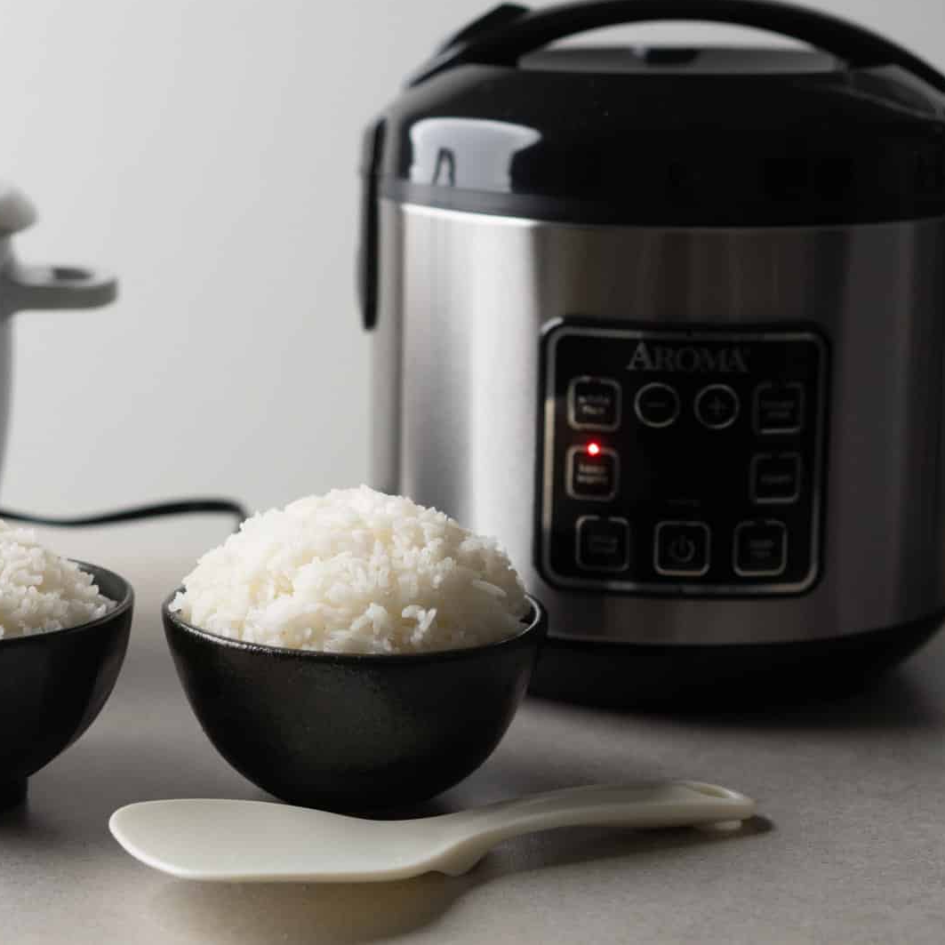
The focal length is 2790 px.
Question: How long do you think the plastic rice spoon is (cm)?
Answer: 19.5 cm.

